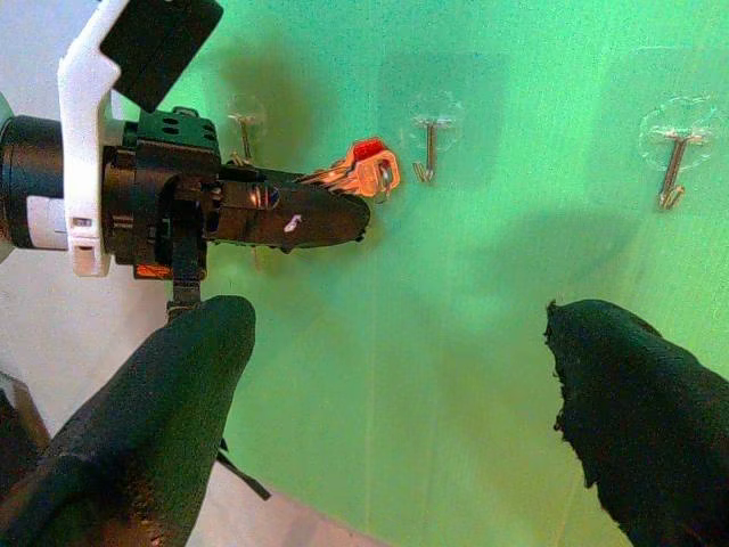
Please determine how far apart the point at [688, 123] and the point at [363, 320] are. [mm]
approximately 160 mm

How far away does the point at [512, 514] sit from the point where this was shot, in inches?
approximately 9.9 in

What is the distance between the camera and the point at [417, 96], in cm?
approximately 18.4 cm

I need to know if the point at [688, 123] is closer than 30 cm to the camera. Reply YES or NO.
YES

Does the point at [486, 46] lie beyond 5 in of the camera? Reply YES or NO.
YES

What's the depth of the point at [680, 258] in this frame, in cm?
approximately 16.4 cm

